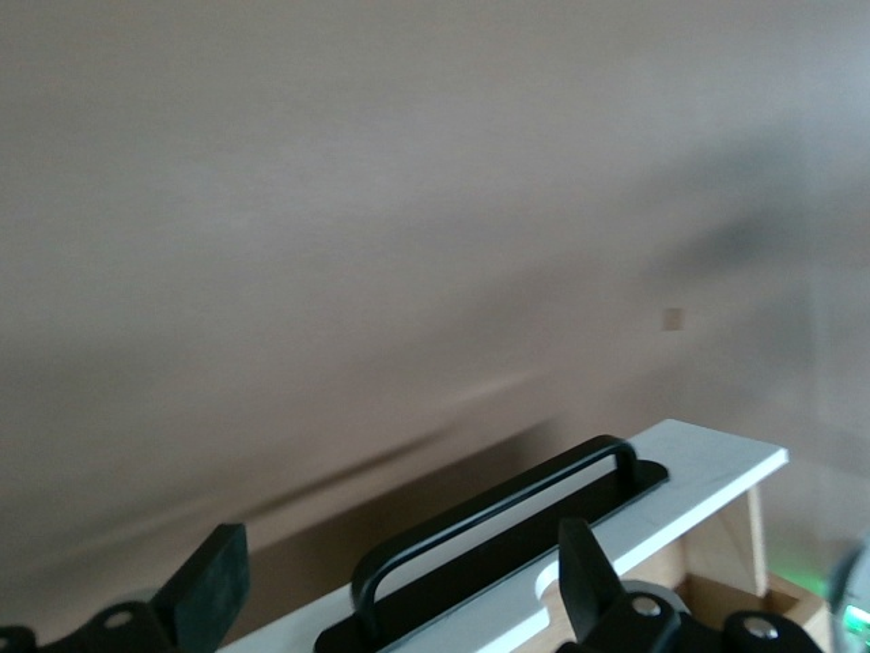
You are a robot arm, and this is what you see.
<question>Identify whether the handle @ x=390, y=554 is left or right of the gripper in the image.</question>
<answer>left</answer>
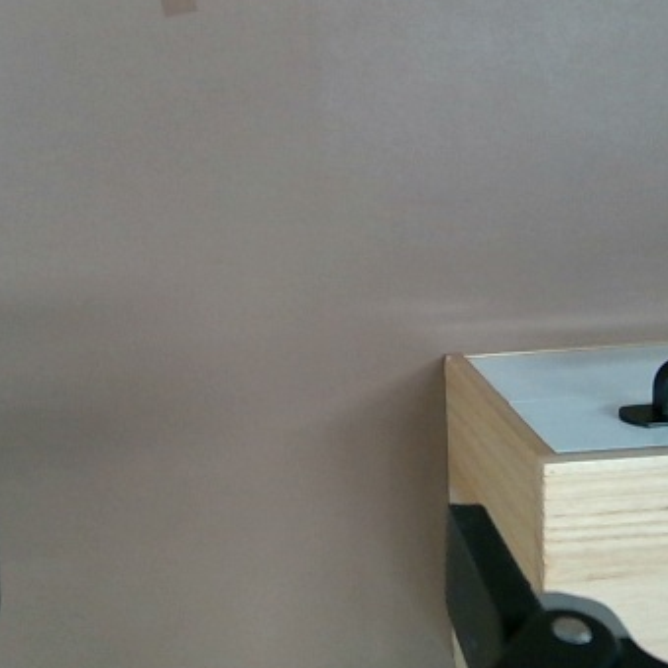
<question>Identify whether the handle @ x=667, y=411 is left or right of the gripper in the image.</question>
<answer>right</answer>
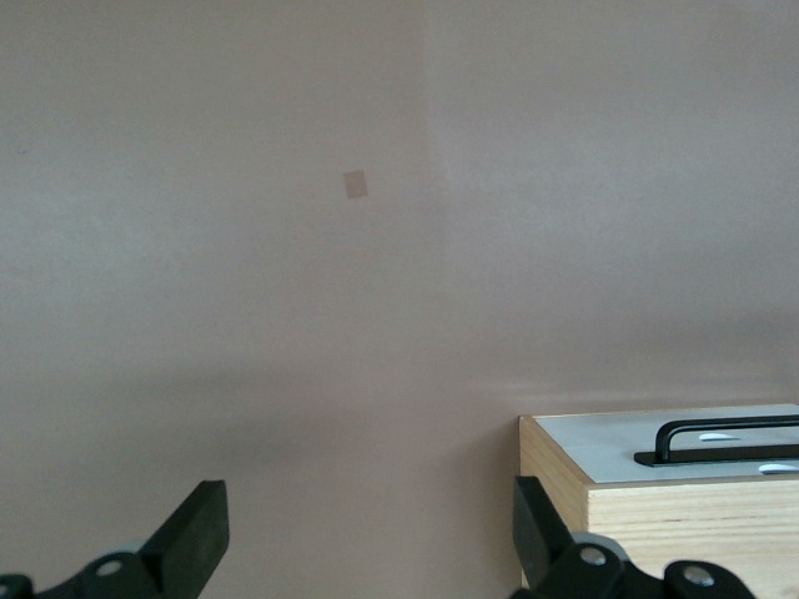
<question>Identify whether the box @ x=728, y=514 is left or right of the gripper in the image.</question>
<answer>right</answer>
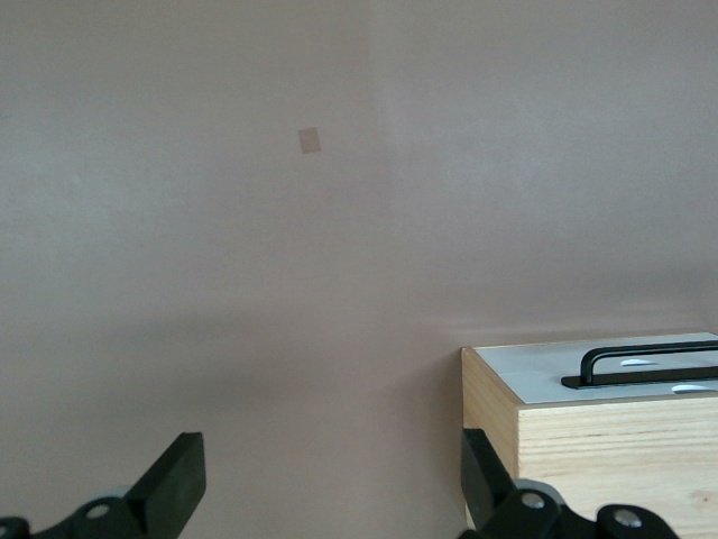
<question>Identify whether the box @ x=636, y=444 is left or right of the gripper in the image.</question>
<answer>right</answer>
